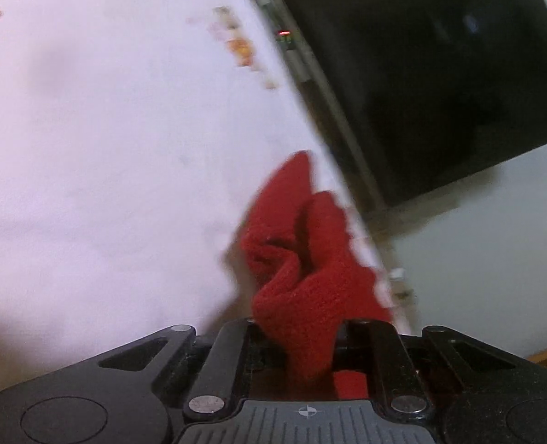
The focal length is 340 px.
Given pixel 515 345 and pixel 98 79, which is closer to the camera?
pixel 98 79

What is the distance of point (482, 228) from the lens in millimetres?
1079

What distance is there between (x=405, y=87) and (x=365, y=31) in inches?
7.00

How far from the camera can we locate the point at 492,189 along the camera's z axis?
102.1cm

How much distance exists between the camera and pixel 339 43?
0.779 m

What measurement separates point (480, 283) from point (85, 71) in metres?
1.384

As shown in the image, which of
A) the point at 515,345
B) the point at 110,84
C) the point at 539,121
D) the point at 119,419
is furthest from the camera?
the point at 515,345

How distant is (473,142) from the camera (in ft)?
2.509

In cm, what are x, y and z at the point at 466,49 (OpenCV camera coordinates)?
(47.2, -43.6, 68.4)

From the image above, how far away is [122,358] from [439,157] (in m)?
0.890

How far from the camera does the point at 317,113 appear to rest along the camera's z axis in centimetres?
87.9

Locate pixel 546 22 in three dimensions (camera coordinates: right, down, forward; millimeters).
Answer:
(699, -533, 571)

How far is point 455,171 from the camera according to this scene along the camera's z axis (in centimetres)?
80.8

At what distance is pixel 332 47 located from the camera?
2.584ft

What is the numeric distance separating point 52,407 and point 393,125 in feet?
2.913

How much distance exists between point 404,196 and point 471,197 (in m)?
0.380

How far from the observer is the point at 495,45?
0.652 meters

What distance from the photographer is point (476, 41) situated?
0.666 m

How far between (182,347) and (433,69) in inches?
34.39

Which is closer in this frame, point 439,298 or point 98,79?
point 98,79

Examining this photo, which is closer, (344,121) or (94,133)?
(94,133)

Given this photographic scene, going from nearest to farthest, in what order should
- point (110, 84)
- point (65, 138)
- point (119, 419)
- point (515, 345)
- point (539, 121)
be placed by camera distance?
1. point (119, 419)
2. point (65, 138)
3. point (110, 84)
4. point (539, 121)
5. point (515, 345)

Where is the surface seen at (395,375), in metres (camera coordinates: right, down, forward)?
(0.027, 0.034, 0.068)
